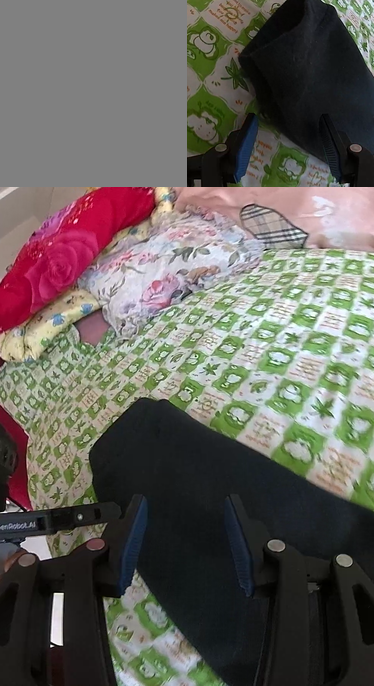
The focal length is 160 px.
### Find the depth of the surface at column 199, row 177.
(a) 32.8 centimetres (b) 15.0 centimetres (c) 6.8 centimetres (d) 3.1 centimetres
c

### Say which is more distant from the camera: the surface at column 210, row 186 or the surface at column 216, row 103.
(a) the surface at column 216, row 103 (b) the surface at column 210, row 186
a

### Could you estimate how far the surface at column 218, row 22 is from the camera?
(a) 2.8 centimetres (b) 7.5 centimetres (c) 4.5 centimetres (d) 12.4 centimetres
d

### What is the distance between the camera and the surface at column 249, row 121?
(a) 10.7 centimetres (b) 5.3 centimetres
a

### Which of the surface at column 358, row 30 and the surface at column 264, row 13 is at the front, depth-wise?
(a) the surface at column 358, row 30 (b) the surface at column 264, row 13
b

